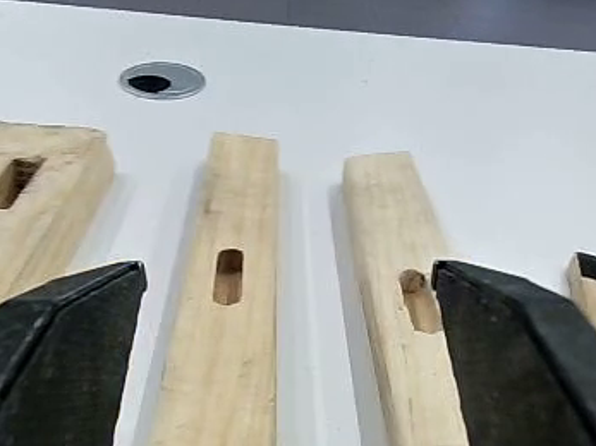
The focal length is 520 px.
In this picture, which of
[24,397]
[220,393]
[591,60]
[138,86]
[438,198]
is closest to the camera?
[24,397]

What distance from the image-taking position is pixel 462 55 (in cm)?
45.4

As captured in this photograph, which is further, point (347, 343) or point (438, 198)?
point (438, 198)

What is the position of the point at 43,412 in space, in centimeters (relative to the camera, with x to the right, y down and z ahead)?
(-3.2, 2.4, 6.5)

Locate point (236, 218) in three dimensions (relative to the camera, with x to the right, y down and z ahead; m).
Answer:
(-0.026, -0.002, 0.220)

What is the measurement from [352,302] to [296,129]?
0.147m

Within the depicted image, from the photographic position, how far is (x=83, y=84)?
1.148 feet

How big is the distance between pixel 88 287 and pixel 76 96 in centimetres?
29.1

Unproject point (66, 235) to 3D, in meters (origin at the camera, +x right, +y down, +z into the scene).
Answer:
(-0.095, 0.005, 0.214)

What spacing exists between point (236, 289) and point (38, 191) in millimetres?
94

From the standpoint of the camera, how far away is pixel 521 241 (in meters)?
0.262

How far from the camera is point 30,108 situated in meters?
0.319

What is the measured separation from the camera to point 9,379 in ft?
0.197

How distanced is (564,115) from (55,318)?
39.3cm

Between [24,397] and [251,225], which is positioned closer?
[24,397]

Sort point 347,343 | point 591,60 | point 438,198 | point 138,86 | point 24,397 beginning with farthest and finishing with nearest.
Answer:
point 591,60
point 138,86
point 438,198
point 347,343
point 24,397

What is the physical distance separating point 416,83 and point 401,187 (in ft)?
0.595

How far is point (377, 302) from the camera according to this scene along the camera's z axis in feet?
0.631

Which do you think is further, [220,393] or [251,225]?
[251,225]

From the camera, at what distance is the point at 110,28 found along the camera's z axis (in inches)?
17.05

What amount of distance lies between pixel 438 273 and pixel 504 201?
208 mm

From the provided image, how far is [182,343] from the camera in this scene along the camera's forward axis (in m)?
0.167

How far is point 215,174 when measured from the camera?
0.808 feet
